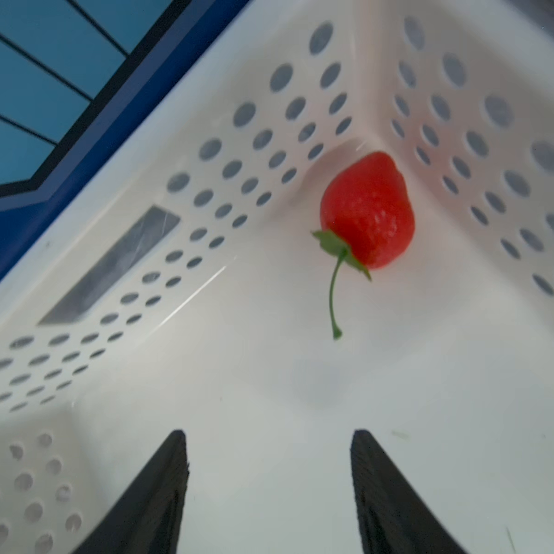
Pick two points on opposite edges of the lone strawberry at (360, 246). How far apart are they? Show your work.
Actual span ≈ 3.2 cm
Edges: (320, 216), (385, 265)
Span in the image = √((385 − 320)² + (265 − 216)²) = 81 px
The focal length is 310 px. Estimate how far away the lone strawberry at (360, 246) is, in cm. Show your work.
Distance = focal length × actual span ÷ span in the image = 310 × 3.2 ÷ 81 = 12.2 cm
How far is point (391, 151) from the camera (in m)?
0.142
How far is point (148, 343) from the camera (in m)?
0.181
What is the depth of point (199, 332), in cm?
17.0
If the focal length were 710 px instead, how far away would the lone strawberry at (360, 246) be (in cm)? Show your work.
Distance = focal length × actual span ÷ span in the image = 710 × 3.2 ÷ 81 = 28.0 cm
